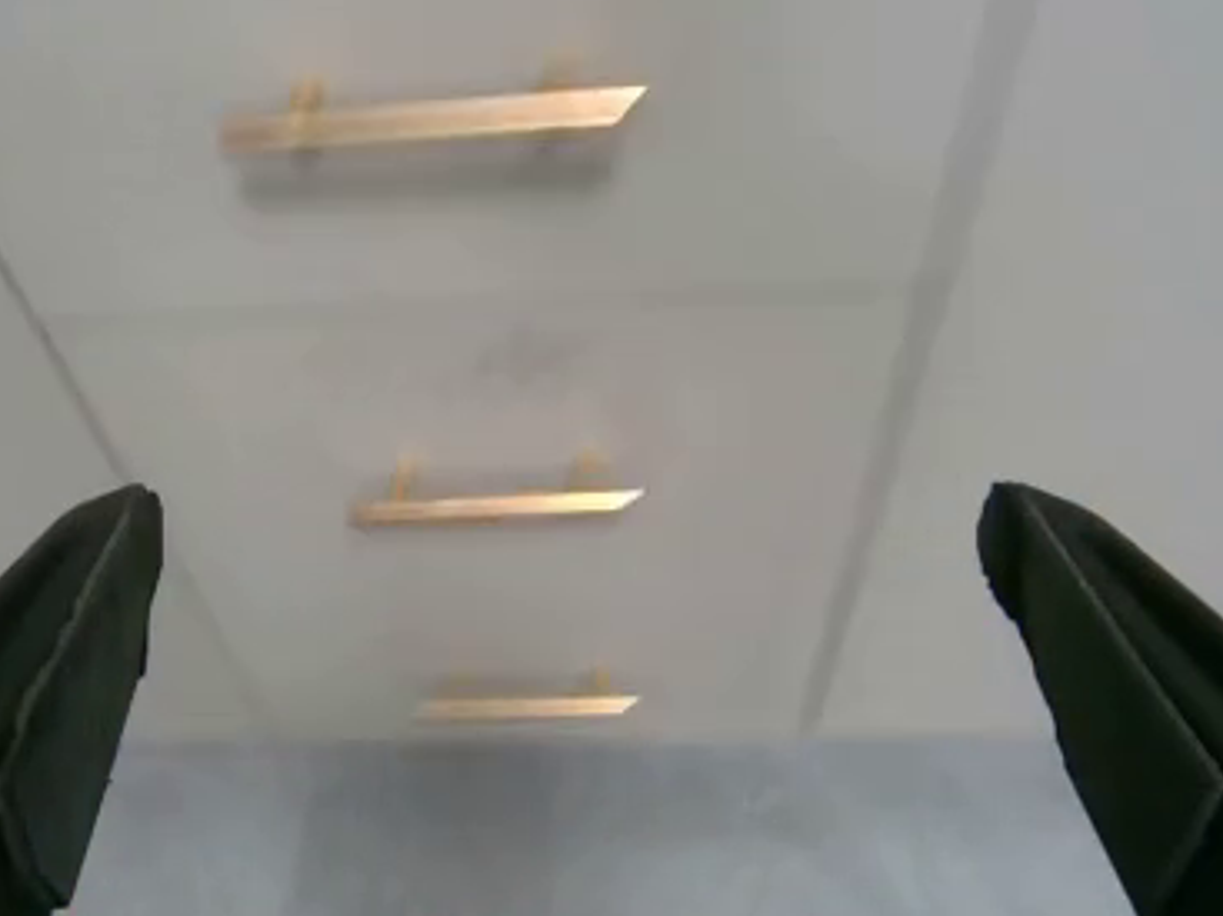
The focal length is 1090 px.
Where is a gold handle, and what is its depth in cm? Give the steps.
Pixel: (544, 111)
Endpoints: (231, 118), (621, 118)
Span in the image = 621 - 231 = 390 px
True span ~ 14.6 cm
Depth = focal length * true span / span in the image = 1090 * 14.6 / 390 = 40.8 cm
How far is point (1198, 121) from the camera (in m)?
0.391
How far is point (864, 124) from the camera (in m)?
0.398
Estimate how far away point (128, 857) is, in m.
0.959
